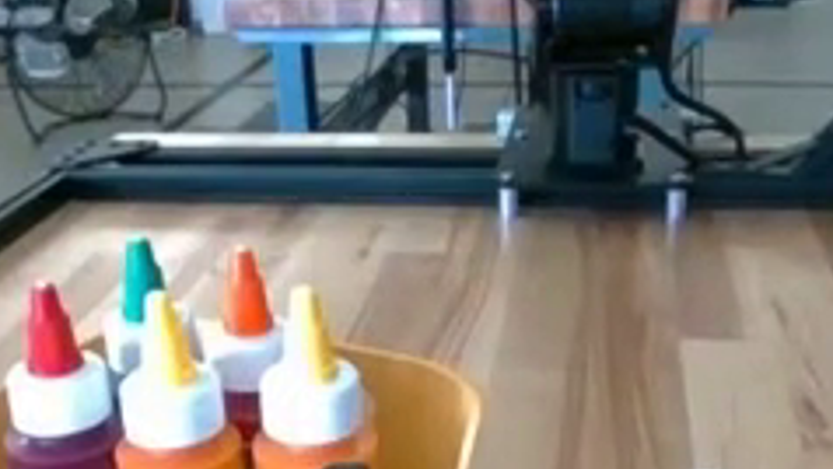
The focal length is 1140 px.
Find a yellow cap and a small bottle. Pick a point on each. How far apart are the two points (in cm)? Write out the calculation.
Yellow cap: pixel (306, 316), depth ≈ 30.4 cm
Small bottle: pixel (180, 456), depth ≈ 31.0 cm
Gap across the image ≈ 5.2 cm
Depth gap = 31.0 - 30.4 = 0.6 cm
Distance = √(gap across the image² + depth gap²) = √(5.2² + 0.6²) = 5.2 cm
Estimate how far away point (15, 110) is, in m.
3.480
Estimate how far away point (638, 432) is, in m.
0.455
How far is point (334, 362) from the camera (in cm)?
31.3
